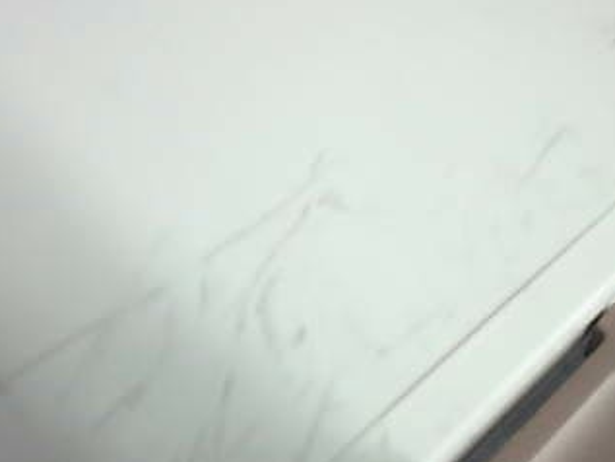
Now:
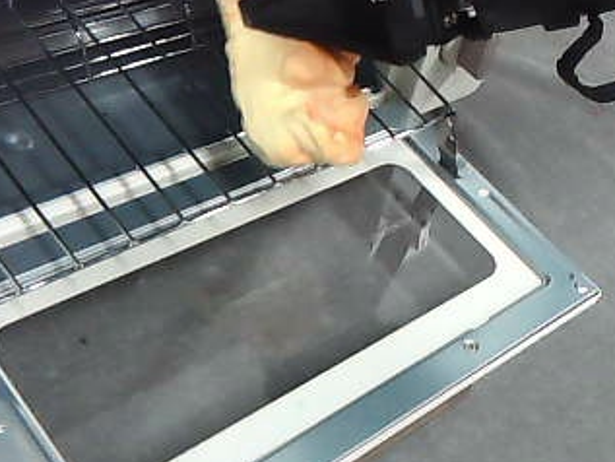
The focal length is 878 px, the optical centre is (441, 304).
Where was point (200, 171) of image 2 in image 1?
out of view
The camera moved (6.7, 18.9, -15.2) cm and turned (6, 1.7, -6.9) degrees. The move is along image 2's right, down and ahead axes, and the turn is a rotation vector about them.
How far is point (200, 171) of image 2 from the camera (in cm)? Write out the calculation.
In image 1: out of view, so can't triangulate
Estimated depth: about 43.5 cm
